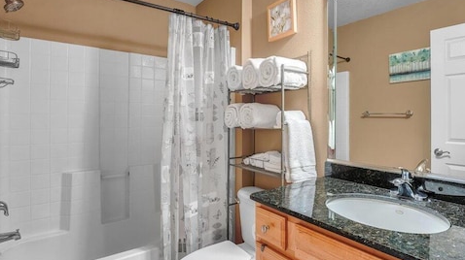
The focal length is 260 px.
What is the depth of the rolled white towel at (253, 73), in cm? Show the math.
Edge pixels: (255, 58), (248, 89)
Physical size ≈ 19.8 cm
Apparent size = √((255 - 248)² + (89 - 58)²) = 32 px
Depth = focal length × physical size / apparent size = 260 × 19.8 / 32 = 160.9 cm
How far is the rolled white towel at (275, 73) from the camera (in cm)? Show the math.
Edge pixels: (258, 70), (307, 71)
Physical size ≈ 28.1 cm
Apparent size = √((307 - 258)² + (71 - 70)²) = 49 px
Depth = focal length × physical size / apparent size = 260 × 28.1 / 49 = 149.1 cm
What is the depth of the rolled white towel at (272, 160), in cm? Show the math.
Edge pixels: (274, 150), (274, 172)
Physical size ≈ 13.6 cm
Apparent size = 172 - 150 = 22 px
Depth = focal length × physical size / apparent size = 260 × 13.6 / 22 = 160.7 cm
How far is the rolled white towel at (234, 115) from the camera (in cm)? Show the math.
Edge pixels: (234, 103), (230, 128)
Physical size ≈ 17.5 cm
Apparent size = √((234 - 230)² + (128 - 103)²) = 25 px
Depth = focal length × physical size / apparent size = 260 × 17.5 / 25 = 182.0 cm
